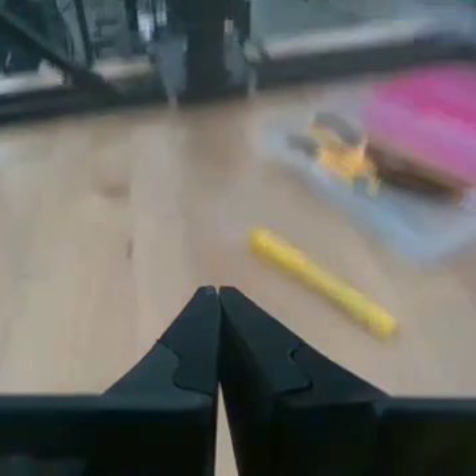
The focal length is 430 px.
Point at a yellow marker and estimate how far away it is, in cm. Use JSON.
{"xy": [368, 312], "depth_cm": 29.0}
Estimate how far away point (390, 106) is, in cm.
43.9
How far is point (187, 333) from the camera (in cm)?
7.7
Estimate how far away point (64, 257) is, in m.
0.37
